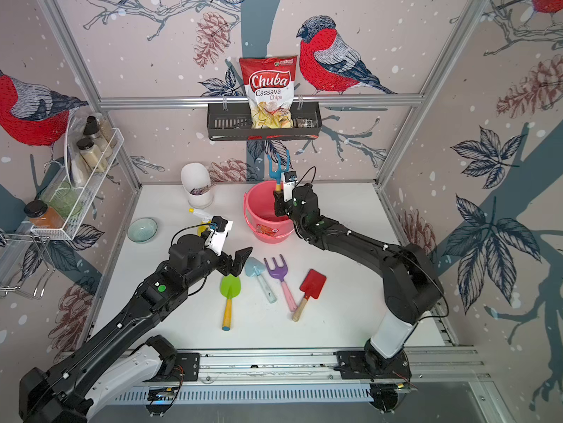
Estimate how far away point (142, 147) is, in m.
1.133
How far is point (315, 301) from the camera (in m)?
0.882
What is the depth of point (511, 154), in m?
0.659
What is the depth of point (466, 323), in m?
0.839
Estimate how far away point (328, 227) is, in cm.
66.4
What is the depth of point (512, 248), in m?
0.662
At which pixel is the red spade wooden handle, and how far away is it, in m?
(312, 282), 0.913 m
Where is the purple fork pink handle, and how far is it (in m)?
(280, 272), 0.933 m
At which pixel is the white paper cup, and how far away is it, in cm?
(194, 175), 108.1 cm
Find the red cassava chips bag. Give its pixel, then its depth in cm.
(270, 91), 83.5 cm
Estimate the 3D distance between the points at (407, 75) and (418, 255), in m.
0.738
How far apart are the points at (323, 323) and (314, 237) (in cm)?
34.8
